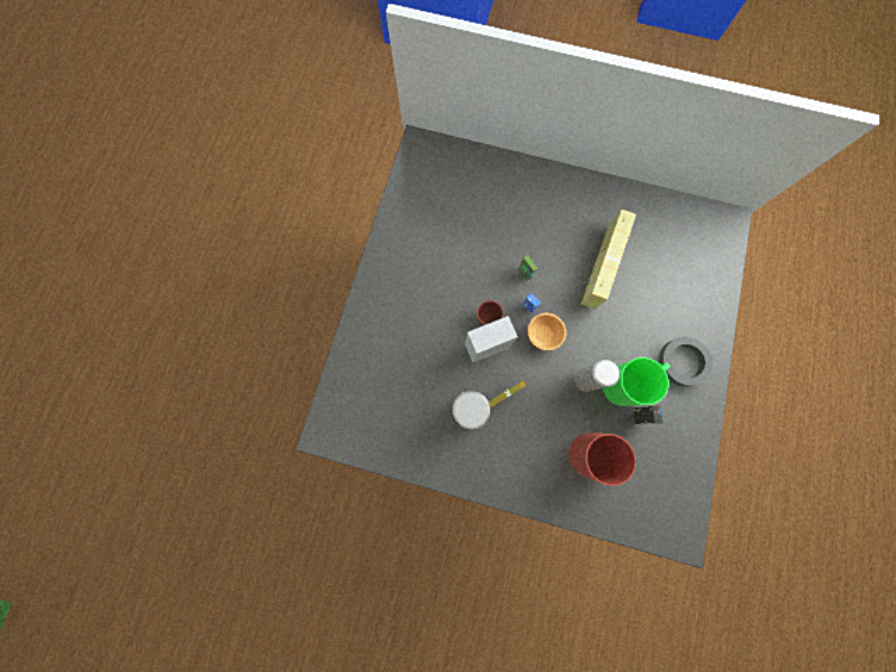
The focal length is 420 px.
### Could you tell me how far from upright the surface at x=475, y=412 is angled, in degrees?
Around 90 degrees.

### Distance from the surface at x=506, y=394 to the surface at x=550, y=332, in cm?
Around 18.9 cm.

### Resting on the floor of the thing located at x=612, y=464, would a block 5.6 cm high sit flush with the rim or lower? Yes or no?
Yes.

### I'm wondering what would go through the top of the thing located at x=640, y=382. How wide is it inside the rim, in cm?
Around 9.1 cm.

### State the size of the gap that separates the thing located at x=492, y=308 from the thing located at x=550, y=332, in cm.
Around 6.1 cm.

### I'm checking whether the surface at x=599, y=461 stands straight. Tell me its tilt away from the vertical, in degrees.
Around 90 degrees.

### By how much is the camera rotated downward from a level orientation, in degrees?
Around 78 degrees.

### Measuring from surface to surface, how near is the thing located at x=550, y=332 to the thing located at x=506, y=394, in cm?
Around 8.2 cm.

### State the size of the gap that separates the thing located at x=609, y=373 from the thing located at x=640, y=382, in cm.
Around 1.0 cm.

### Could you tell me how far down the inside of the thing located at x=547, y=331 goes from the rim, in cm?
Around 3.0 cm.

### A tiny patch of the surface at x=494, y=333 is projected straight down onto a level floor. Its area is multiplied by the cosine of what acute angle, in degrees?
Around 0 degrees.

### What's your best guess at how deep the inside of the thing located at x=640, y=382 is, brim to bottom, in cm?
Around 10.9 cm.

